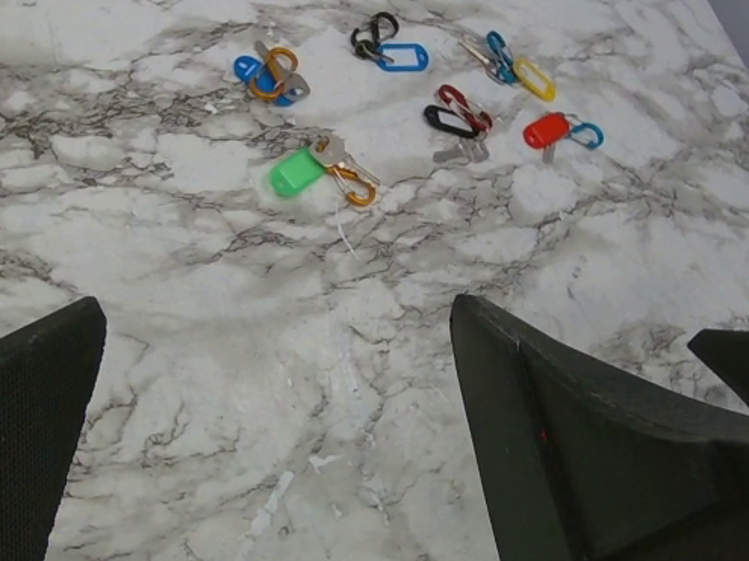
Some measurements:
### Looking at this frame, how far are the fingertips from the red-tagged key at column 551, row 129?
411 millimetres

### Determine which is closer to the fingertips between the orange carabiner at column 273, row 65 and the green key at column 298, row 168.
The green key

